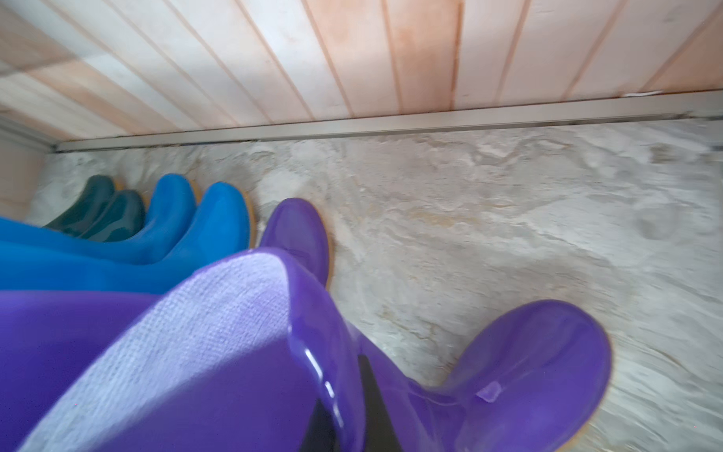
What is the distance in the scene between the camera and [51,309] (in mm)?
116

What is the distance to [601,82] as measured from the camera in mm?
276

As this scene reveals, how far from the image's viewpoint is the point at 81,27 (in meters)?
0.289

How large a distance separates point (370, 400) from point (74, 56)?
1.740 feet

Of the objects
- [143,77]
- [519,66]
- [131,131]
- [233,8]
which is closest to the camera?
[233,8]

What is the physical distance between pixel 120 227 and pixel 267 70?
0.324 meters

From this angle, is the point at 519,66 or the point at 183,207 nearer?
the point at 519,66

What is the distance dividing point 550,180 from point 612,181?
50 mm

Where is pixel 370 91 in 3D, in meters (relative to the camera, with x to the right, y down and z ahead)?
(0.010, -0.157, 0.328)

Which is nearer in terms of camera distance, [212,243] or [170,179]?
[212,243]

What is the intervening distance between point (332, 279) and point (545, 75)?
1.006ft

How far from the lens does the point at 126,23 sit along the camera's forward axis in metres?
0.276

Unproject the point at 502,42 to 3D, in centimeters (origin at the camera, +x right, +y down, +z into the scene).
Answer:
(13.0, -16.0, 24.9)

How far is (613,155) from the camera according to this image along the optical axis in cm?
26.8

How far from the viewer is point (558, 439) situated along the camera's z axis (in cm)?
20.0

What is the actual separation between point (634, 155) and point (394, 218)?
9.26 inches

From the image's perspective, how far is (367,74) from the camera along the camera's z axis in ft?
1.000

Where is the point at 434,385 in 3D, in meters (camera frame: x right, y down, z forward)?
(0.072, 0.149, 0.273)

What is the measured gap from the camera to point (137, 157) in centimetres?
47.1

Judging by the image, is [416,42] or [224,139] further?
[224,139]

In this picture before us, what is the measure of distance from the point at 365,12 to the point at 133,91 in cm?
38.2

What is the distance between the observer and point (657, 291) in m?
0.240

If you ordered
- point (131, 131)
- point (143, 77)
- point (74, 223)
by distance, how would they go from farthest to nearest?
point (131, 131), point (74, 223), point (143, 77)
